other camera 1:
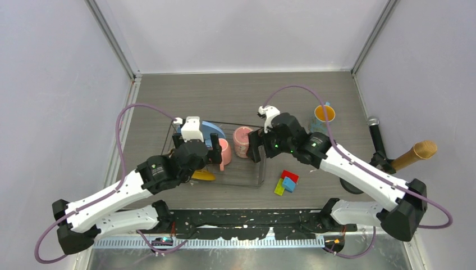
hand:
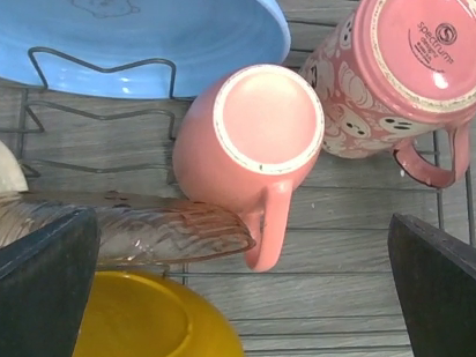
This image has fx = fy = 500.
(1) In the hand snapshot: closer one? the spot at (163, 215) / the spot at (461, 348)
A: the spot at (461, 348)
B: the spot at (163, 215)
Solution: A
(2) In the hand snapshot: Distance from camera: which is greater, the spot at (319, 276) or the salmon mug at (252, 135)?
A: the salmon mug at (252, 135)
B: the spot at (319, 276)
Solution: B
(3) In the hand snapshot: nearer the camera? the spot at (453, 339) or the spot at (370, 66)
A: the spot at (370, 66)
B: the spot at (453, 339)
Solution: B
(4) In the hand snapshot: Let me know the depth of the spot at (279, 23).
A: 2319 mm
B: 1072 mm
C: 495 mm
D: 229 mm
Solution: D
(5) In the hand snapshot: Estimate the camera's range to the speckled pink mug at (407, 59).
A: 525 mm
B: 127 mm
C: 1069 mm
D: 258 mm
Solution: D
